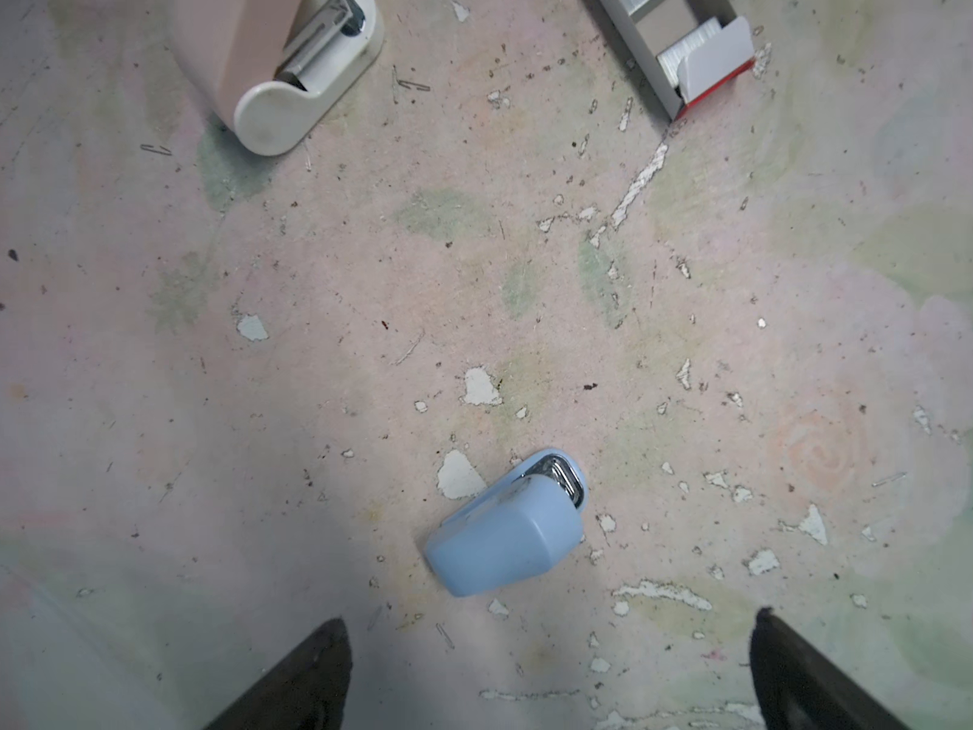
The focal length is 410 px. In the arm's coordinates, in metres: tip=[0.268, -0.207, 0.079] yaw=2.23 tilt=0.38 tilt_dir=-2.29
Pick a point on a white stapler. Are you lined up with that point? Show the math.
White stapler: at (273, 56)
Where the gripper would land: (551, 566)
Offset right in the picture ≈ -0.087 m
Offset up in the picture ≈ 0.149 m
Picture right, in the arm's axes = (cos(yaw), sin(yaw)) = (cos(2.23), sin(2.23)) = (-0.612, 0.790)
Picture up, in the arm's axes = (-sin(yaw), cos(yaw)) = (-0.790, -0.612)
Move = offset right × picture right + offset up × picture up = -0.087 × (-0.612, 0.790) + 0.149 × (-0.790, -0.612) = (-0.064, -0.160) m
Goal = tip + move = (0.268, -0.207) + (-0.064, -0.160) = (0.204, -0.367) m
Distance to move = √((-0.064)² + (-0.160)²) = 0.172 m
Lined up (within 0.02 m)? 0.172 ≥ 0.02, so no
